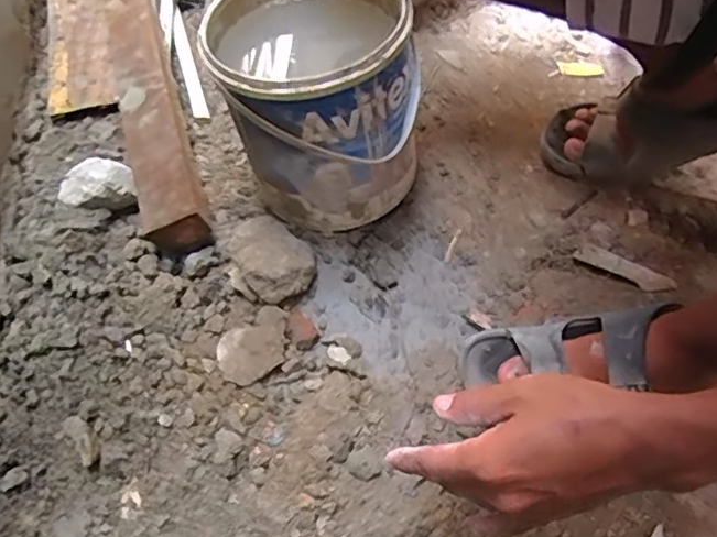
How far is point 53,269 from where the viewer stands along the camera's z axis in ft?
2.078

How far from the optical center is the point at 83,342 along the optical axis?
596 mm

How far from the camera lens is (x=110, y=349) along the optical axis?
0.590 m

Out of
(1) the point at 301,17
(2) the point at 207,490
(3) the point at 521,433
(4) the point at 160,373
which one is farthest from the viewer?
(1) the point at 301,17

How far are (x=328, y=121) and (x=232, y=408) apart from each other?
0.266 meters

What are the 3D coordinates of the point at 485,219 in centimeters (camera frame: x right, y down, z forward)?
(13.1, -4.9, 64.8)

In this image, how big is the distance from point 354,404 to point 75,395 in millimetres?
260

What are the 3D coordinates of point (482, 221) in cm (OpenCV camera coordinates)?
(12.9, -4.7, 64.8)

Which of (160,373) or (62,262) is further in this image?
(62,262)

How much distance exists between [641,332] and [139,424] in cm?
43.3

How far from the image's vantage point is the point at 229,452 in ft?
1.735

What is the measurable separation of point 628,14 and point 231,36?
35.5 cm

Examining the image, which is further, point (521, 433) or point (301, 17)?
point (301, 17)

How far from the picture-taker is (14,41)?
78.0 centimetres

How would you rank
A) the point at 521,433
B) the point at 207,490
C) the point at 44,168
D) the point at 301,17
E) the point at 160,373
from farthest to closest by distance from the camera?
the point at 44,168 > the point at 301,17 > the point at 160,373 > the point at 207,490 > the point at 521,433

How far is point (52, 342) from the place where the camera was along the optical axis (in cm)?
58.9

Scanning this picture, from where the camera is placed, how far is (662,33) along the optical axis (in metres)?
0.491

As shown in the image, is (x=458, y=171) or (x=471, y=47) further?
(x=471, y=47)

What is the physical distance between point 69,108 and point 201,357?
394 millimetres

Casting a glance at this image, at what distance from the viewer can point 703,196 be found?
2.110 feet

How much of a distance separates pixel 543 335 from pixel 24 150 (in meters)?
0.614

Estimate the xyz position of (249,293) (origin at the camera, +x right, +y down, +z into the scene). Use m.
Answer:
(-0.108, 0.026, 0.620)

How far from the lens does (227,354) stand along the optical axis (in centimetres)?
57.5
